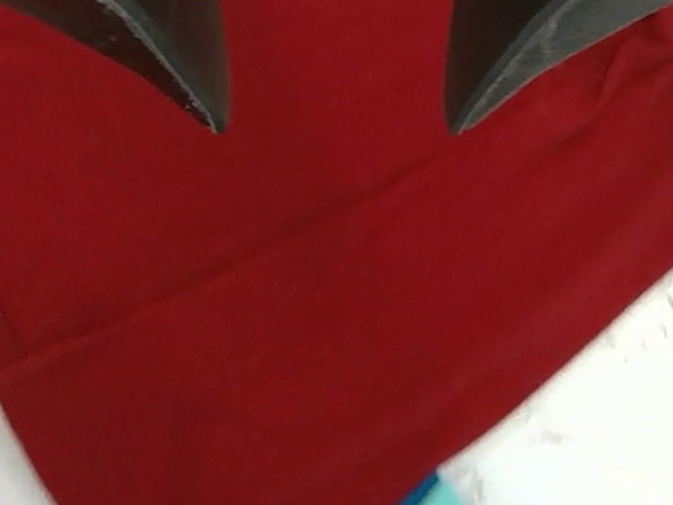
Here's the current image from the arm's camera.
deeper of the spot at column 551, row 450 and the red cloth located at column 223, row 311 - The spot at column 551, row 450
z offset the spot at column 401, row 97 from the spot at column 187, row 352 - 50 mm
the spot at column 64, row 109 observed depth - 256 mm
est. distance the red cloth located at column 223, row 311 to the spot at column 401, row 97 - 129 mm
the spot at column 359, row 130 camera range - 303 mm
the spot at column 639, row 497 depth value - 343 mm
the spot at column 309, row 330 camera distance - 281 mm
